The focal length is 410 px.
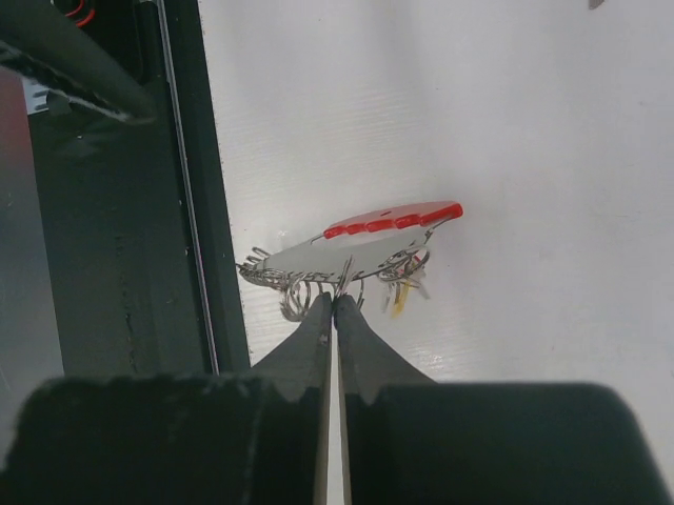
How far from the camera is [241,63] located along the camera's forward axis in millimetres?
319

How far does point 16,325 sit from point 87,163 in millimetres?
158

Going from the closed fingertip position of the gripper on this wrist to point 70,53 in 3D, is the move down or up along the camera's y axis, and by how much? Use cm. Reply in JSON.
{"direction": "up", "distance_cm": 6.0}

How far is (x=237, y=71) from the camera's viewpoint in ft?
1.049

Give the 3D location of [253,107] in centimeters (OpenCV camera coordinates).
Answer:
(-6.6, -11.7, 31.8)

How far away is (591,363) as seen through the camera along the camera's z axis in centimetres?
28.5

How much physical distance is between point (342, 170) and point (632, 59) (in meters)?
0.211

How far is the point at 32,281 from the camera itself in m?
0.352

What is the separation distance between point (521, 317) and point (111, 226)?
0.328 m

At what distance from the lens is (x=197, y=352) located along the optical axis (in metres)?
0.328

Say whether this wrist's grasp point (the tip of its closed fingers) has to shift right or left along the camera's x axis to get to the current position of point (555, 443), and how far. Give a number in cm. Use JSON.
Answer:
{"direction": "right", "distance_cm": 1.8}

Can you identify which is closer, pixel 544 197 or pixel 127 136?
pixel 544 197

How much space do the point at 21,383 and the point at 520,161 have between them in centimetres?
44.9

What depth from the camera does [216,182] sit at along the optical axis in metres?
0.326

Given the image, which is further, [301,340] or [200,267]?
[200,267]

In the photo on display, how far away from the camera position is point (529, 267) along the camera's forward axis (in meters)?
0.290

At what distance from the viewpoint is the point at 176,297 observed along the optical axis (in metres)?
0.330

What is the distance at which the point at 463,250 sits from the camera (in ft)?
0.971

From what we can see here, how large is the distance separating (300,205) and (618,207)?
0.224 meters

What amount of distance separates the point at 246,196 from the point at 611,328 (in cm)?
28.1

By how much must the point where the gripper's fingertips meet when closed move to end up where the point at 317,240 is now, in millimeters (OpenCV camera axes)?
(-14, -31, 160)

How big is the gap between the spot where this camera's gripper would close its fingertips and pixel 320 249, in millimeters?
158

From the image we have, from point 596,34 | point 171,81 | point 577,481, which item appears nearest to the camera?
point 577,481

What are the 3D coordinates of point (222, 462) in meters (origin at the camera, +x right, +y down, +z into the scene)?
(-0.008, 0.015, 0.030)

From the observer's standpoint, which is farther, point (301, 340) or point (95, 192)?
point (95, 192)

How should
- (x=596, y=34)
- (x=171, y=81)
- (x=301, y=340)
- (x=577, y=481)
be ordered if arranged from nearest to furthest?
(x=577, y=481) < (x=301, y=340) < (x=596, y=34) < (x=171, y=81)

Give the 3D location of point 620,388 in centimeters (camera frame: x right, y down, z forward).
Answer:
(19.6, 9.1, 28.2)
